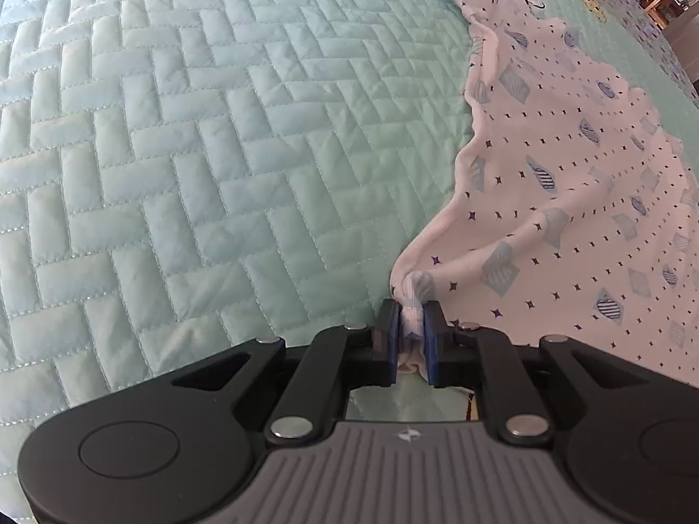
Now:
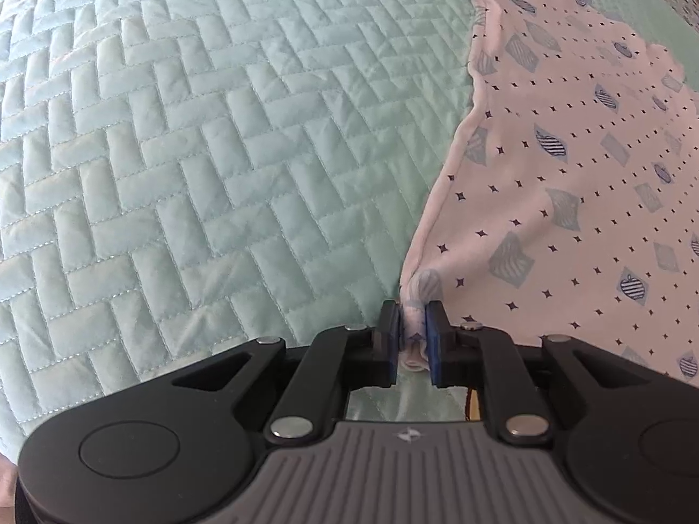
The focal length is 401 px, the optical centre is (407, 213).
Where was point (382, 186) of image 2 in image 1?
[381, 208]
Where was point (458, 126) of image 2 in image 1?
[457, 154]
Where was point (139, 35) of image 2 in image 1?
[140, 18]
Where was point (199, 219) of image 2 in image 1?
[190, 223]
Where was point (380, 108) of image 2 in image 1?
[382, 128]
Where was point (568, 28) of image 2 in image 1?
[556, 65]
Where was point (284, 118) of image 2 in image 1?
[286, 125]
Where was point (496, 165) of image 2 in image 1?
[494, 194]
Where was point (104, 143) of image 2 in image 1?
[91, 126]
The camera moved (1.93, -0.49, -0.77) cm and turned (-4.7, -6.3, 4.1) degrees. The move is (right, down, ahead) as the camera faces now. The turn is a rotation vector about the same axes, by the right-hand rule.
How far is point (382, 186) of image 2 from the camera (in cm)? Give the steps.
Match in image 1: (381, 208)
Lens distortion: small
With the camera's turn undone = (381, 208) rotated by (4.7, 6.3, -4.1) degrees = (424, 175)
Shift in x = 424 - 382 = 42 px
Pixels from centre = 424 - 407 = 17 px
Depth = (focal length × move right - pixels from centre × move ahead) / shift = (401 × 1.93 - 17 × (-0.77)) / 42 = (773.93 - (-13.09)) / 42 = 787.02 / 42 = 18.7 cm
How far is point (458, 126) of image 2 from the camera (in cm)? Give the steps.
Match in image 1: (457, 154)
Lens distortion: small
With the camera's turn undone = (457, 154) rotated by (4.7, 6.3, -4.1) degrees = (498, 113)
Shift in x = 498 - 458 = 40 px
Pixels from centre = 498 - 407 = 91 px
Depth = (focal length × move right - pixels from centre × move ahead) / shift = (401 × 1.93 - 91 × (-0.77)) / 40 = (773.93 - (-70.07)) / 40 = 844 / 40 = 21.1 cm
